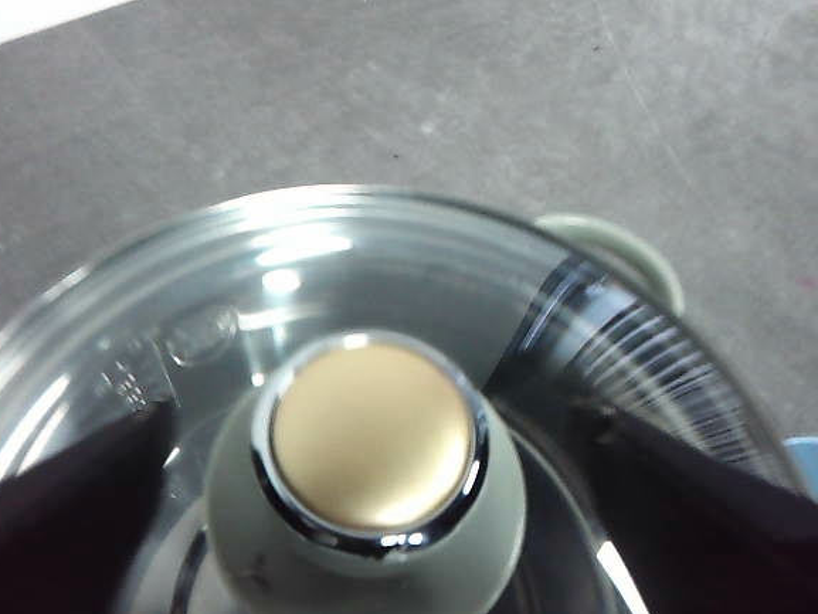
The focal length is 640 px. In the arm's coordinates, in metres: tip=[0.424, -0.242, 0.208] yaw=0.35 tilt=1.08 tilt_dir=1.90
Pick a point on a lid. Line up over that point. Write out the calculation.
Lid: at (186, 318)
Where the gripper would land: (374, 413)
Offset right in the picture ≈ -0.062 m
Offset up in the picture ≈ 0.066 m
Picture right, in the arm's axes = (cos(yaw), sin(yaw)) = (cos(0.35), sin(0.35)) = (0.939, 0.343)
Picture up, in the arm's axes = (-sin(yaw), cos(yaw)) = (-0.343, 0.939)
Move = offset right · picture right + offset up · picture up = -0.062 · (0.939, 0.343) + 0.066 · (-0.343, 0.939) = (-0.081, 0.041) m
Target = tip + move = (0.424, -0.242) + (-0.081, 0.041) = (0.343, -0.201) m
Distance to move = √((-0.081)² + 0.041²) = 0.091 m
Lined up before the move (within 0.02 m)? 0.091 ≥ 0.02, so no
